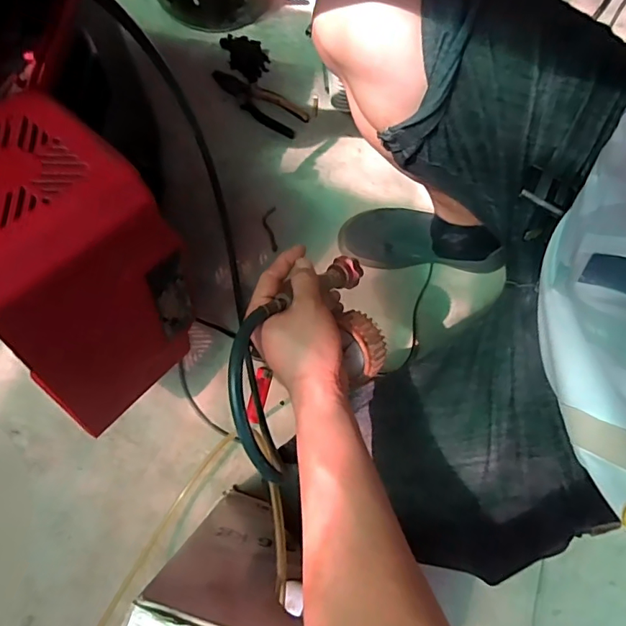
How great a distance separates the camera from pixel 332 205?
851 mm

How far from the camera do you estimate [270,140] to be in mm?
876

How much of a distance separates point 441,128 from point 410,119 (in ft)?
0.106

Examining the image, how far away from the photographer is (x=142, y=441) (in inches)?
29.34

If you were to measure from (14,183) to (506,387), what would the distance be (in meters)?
0.459

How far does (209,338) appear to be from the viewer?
78.2cm

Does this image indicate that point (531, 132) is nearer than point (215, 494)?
Yes

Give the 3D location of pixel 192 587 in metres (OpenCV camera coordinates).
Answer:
(-0.089, 0.202, 0.357)

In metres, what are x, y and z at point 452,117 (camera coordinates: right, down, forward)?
(0.120, -0.168, 0.417)

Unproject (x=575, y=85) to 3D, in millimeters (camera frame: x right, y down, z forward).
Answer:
(217, -187, 399)

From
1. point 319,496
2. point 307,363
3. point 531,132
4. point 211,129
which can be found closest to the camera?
point 319,496

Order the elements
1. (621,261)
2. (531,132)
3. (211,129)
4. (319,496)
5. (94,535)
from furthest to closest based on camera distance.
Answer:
(211,129) > (94,535) > (531,132) > (319,496) > (621,261)

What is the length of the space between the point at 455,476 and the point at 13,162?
1.521 ft

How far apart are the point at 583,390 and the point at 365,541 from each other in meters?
0.170

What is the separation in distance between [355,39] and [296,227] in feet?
1.492

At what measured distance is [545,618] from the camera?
27.25 inches

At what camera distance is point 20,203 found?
35.9 cm

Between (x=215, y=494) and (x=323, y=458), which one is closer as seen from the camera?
(x=323, y=458)

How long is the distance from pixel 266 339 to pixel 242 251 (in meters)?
0.446

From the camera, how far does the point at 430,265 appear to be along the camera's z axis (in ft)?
2.668

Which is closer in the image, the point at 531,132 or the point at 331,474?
the point at 331,474

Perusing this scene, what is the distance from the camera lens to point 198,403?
2.460ft

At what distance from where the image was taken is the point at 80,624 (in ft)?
2.146
